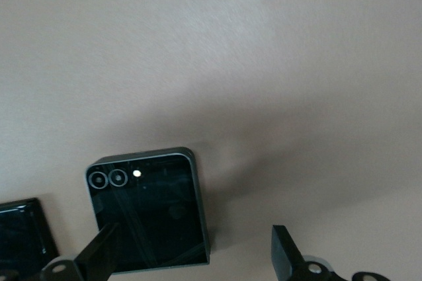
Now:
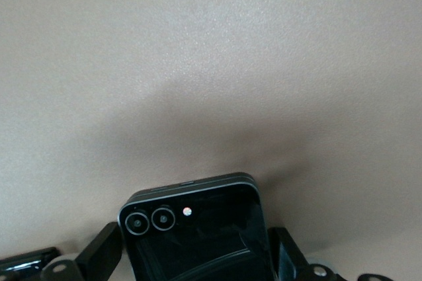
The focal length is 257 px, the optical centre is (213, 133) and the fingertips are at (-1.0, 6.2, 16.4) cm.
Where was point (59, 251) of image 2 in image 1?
[39, 201]
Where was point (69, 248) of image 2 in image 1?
[48, 199]
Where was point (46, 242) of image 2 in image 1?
[29, 194]
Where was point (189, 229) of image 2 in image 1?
[138, 186]
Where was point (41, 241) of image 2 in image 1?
[25, 192]
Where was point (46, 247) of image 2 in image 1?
[29, 197]
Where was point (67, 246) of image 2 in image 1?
[46, 197]
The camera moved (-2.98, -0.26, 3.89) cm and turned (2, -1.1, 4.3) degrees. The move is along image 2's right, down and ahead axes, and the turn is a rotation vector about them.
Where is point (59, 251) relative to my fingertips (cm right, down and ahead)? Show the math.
Same point in image 1: (39, 201)
Lens distortion: small
Without the rotation = (39, 201) rotated by (-2, 1.1, -4.3) degrees = (50, 222)
Parallax in y = 222 - 251 = -29 px
Pixels from centre = 222 - 133 = 89 px
Depth = (focal length * move down - pixels from centre * move ahead) / parallax = (257 * (-0.26) - 89 * 3.89) / (-29) = (-66.82 - 346.21) / (-29) = -413.03 / (-29) = 14.2 cm
Right of the camera = (x - centre x) * depth / focal length = (59 - 213) * 14.2 / 257 = -8.5 cm
Down from the camera = (y - centre y) * depth / focal length = (251 - 133) * 14.2 / 257 = 6.5 cm
Offset = (right, down, depth) - fingertips = (-8.5, 6.5, 14.2) - (-1.0, 6.2, 16.4) = (-7.5, 0.3, -2.2) cm
Between the fingers? no
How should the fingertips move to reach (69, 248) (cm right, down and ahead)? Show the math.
Same point in image 1: (48, 199)
Lens distortion: small
Without the rotation = (48, 199) rotated by (-2, 1.1, -4.3) degrees = (59, 220)
Parallax in y = 220 - 248 = -28 px
Pixels from centre = 220 - 133 = 87 px
Depth = (focal length * move down - pixels from centre * move ahead) / parallax = (257 * (-0.26) - 87 * 3.89) / (-28) = (-66.82 - 338.43) / (-28) = -405.25 / (-28) = 14.5 cm
Right of the camera = (x - centre x) * depth / focal length = (69 - 213) * 14.5 / 257 = -8.1 cm
Down from the camera = (y - centre y) * depth / focal length = (248 - 133) * 14.5 / 257 = 6.5 cm
Offset = (right, down, depth) - fingertips = (-8.1, 6.5, 14.5) - (-1.0, 6.2, 16.4) = (-7.1, 0.3, -1.9) cm
Between the fingers? no
